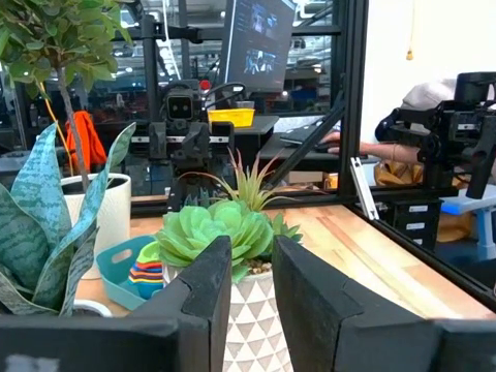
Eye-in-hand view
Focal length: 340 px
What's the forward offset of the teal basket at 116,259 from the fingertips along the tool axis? 31.5 cm
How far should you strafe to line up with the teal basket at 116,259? 15.7 cm left
